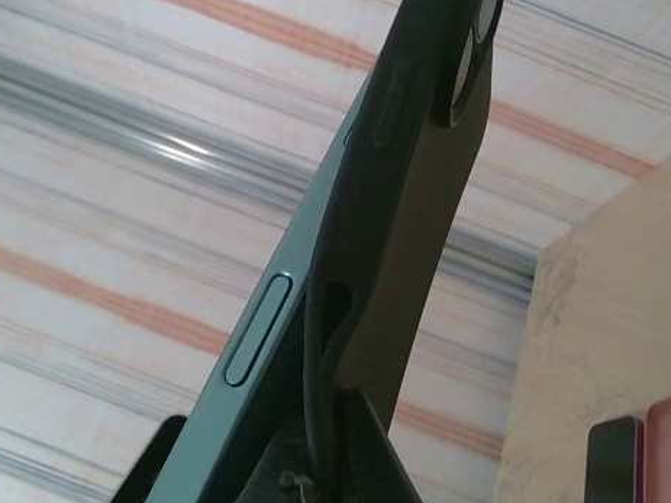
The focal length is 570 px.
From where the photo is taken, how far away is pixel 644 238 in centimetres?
58.0

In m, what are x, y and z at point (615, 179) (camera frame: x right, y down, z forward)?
(0.317, -0.082, 0.645)

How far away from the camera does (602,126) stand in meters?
0.583

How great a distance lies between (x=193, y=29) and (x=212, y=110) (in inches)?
5.82

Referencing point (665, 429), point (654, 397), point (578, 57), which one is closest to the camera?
point (665, 429)

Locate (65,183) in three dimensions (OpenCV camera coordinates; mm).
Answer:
(-398, -101, 830)

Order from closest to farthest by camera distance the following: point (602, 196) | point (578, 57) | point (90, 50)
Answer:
point (578, 57) < point (602, 196) < point (90, 50)

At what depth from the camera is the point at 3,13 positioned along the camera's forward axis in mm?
739

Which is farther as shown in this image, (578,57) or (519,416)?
(519,416)

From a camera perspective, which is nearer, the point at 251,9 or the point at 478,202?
the point at 251,9

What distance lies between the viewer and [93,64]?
0.774 meters

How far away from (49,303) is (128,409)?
18.1cm

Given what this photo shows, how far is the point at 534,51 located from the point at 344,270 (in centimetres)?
51.5

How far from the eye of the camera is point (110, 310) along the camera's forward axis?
776 millimetres

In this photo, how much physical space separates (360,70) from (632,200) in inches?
13.08

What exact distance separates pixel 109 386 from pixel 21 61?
498 mm

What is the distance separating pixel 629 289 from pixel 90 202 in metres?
0.707

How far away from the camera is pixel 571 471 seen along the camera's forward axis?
56.0 centimetres

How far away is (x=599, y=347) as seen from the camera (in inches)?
23.29

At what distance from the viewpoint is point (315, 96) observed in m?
0.689

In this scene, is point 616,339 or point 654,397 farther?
point 616,339

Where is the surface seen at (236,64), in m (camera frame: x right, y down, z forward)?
(-0.120, -0.227, 0.681)

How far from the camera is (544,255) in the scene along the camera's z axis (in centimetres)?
81.6
